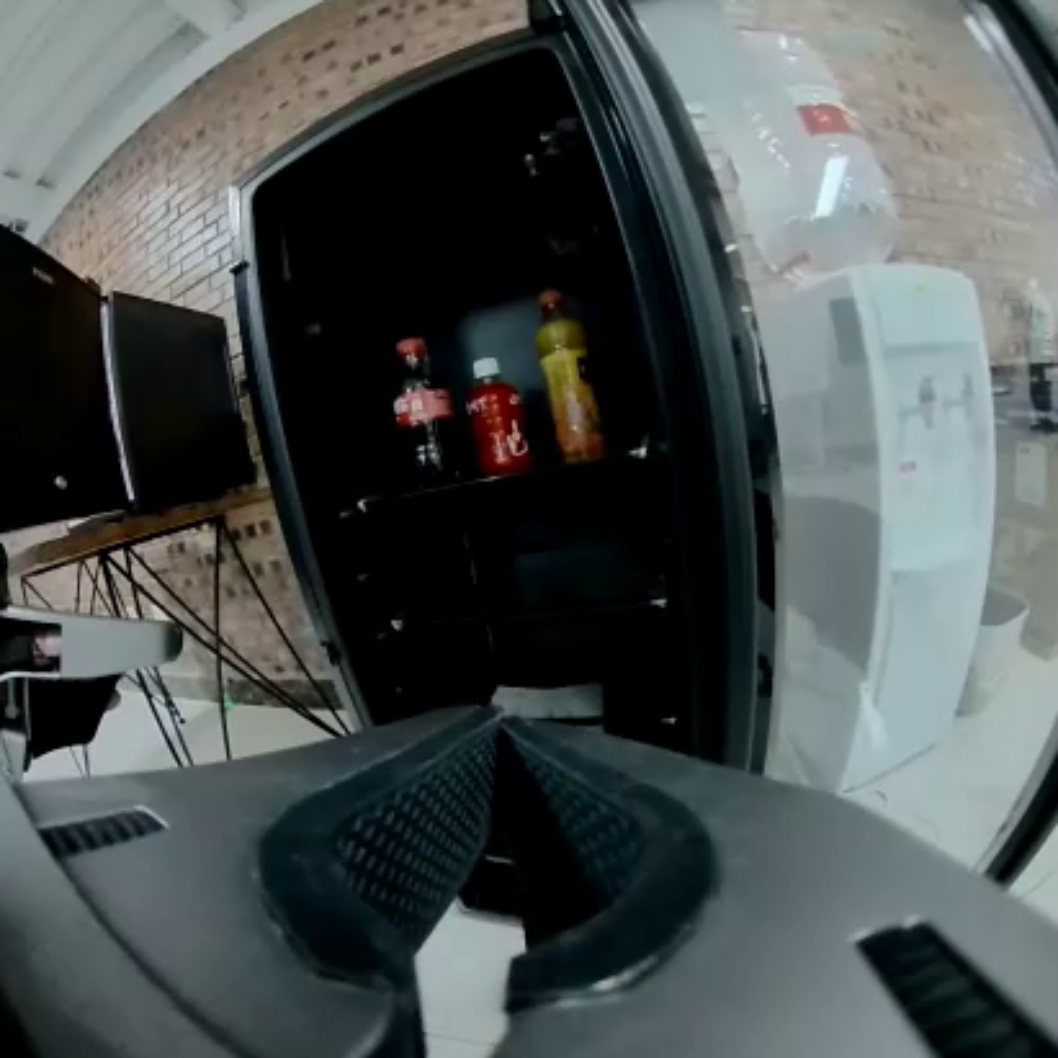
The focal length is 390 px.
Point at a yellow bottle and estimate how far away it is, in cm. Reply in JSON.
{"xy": [562, 351], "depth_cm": 45.2}
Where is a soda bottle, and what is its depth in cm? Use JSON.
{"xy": [420, 405], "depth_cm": 38.0}
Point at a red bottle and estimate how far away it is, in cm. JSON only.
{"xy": [495, 400], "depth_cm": 44.5}
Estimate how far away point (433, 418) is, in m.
0.39
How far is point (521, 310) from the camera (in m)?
0.49
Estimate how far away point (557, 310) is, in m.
0.45
